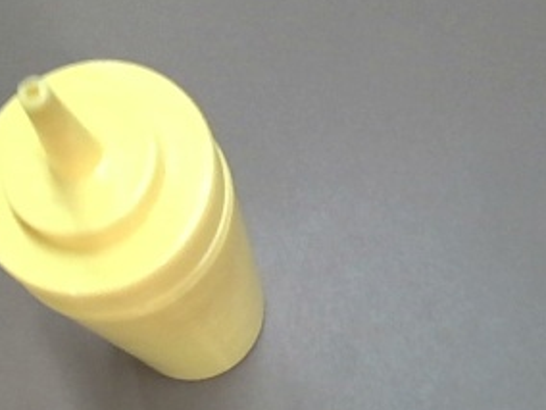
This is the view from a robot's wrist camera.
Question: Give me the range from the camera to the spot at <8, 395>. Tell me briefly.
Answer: The estimated depth of the spot at <8, 395> from the camera is 31.8 cm.

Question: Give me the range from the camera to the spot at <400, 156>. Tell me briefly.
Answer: The estimated depth of the spot at <400, 156> from the camera is 34.7 cm.

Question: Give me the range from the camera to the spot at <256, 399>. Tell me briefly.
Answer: The estimated depth of the spot at <256, 399> from the camera is 31.4 cm.

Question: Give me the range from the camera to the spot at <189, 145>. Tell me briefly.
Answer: The estimated depth of the spot at <189, 145> from the camera is 17.4 cm.

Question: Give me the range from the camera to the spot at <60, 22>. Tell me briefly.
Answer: The estimated depth of the spot at <60, 22> from the camera is 38.0 cm.

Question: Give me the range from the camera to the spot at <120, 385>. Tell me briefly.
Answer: The estimated depth of the spot at <120, 385> from the camera is 31.8 cm.

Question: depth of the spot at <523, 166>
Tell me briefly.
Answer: In this image, the depth of the spot at <523, 166> is roughly 34.2 cm.

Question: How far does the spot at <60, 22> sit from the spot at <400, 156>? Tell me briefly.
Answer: The spot at <60, 22> lies at a distance from the spot at <400, 156> of about 18.7 cm.

